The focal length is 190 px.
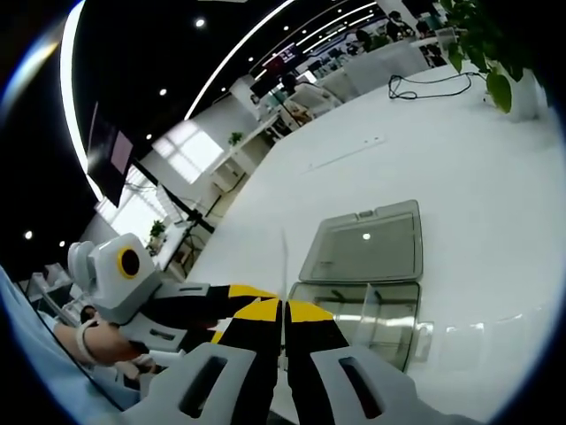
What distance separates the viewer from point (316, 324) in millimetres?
79

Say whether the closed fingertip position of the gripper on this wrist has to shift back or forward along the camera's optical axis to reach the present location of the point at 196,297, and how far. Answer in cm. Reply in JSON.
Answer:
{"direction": "forward", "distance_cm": 2.2}

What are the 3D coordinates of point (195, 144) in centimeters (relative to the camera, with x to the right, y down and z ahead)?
(-252.1, -205.9, 467.7)

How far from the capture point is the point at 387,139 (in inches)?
15.20

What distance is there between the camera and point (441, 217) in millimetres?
187

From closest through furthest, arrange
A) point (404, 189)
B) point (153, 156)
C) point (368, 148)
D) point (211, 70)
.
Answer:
point (404, 189)
point (368, 148)
point (211, 70)
point (153, 156)

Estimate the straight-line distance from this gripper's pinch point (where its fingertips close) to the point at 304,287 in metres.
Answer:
0.117

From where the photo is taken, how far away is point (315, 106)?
183.5 cm

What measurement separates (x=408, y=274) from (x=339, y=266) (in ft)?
0.311

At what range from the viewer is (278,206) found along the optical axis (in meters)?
0.541

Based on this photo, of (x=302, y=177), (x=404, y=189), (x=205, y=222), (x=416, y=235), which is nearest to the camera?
(x=416, y=235)

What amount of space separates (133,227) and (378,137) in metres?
4.918

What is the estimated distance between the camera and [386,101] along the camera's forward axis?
0.543 m

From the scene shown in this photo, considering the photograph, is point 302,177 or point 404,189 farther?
point 302,177

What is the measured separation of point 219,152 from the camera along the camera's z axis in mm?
5095

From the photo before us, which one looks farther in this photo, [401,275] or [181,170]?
[181,170]

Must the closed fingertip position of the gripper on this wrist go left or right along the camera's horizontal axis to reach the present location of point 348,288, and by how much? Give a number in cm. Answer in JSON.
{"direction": "right", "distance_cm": 7.1}

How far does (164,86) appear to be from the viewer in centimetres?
270.0

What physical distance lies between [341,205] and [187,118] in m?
5.905

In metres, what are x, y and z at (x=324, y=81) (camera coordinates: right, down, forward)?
(0.335, -1.118, 1.238)

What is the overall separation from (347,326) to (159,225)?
345.2cm

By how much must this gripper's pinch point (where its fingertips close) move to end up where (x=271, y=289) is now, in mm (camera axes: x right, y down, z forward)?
(-26, 73, 200)

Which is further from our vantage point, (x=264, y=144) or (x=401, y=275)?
(x=264, y=144)

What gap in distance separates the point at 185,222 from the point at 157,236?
2614 mm

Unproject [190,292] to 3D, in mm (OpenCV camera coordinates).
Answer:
(-89, 73, 153)

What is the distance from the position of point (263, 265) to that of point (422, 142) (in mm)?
436

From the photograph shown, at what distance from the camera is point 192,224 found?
0.800 m
